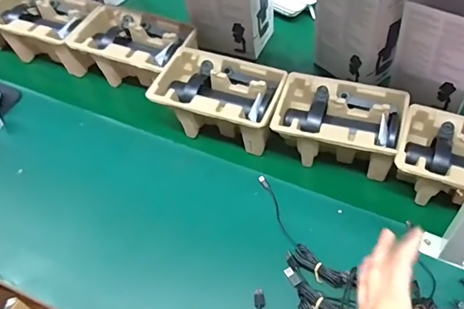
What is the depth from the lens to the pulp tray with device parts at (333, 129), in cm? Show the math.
Opposite edges: (273, 114), (399, 138)
Real size across the view ≈ 23.7 cm
Size in pixels = √((399 − 273)² + (138 − 114)²) = 128 px
Focal length ≈ 440 px
Distance = focal length × real size / size in pixels = 440 × 23.7 / 128 = 81.5 cm
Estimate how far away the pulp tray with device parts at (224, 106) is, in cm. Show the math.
Opposite edges: (152, 82), (272, 114)
Real size across the view ≈ 24.2 cm
Size in pixels = √((272 − 152)² + (114 − 82)²) = 124 px
Distance = focal length × real size / size in pixels = 440 × 24.2 / 124 = 85.9 cm
